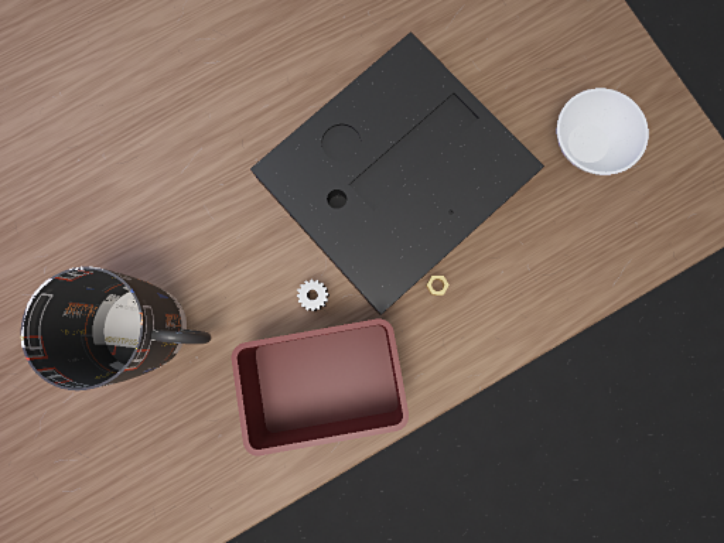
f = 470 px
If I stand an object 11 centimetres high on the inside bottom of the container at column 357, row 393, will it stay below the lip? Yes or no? No.
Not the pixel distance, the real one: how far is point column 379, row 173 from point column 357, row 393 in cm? ~22 centimetres.
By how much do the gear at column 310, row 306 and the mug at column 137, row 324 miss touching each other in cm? ~9 centimetres.
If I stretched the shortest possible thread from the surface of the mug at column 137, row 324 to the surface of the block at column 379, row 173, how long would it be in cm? ~13 centimetres.
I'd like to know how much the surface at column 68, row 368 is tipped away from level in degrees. ~88 deg.
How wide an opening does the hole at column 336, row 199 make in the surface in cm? ~2 centimetres.
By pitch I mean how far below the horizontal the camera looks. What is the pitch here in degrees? ~83 deg.
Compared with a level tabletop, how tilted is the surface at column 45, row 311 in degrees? ~89 deg.
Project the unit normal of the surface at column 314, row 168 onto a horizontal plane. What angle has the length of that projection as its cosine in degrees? ~90 deg.
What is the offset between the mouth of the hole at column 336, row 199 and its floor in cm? ~2 centimetres.
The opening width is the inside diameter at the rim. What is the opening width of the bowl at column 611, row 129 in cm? ~8 centimetres.
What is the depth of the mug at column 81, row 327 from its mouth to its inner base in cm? ~10 centimetres.
